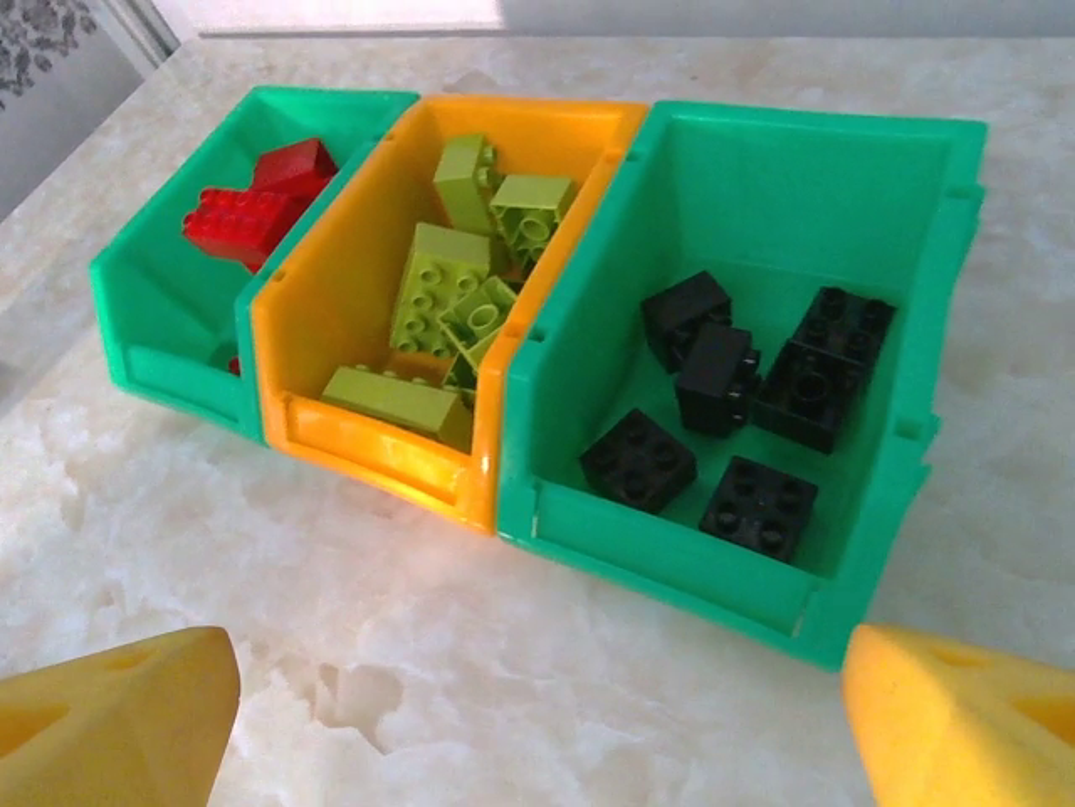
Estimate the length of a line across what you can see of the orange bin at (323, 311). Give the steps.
Physical size ≈ 18.2 cm
Edges: (351, 477), (490, 98)
Size in the image = √((490 − 351)² + (477 − 98)²) = 404 px
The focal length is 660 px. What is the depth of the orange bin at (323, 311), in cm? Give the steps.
Distance = focal length × physical size ÷ size in the image = 660 × 18.2 ÷ 404 = 29.7 cm
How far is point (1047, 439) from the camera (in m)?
0.238
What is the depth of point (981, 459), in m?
0.240
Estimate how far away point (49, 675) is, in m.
0.075
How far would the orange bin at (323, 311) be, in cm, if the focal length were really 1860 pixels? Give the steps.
Distance = focal length × physical size ÷ size in the image = 1860 × 18.2 ÷ 404 = 83.8 cm
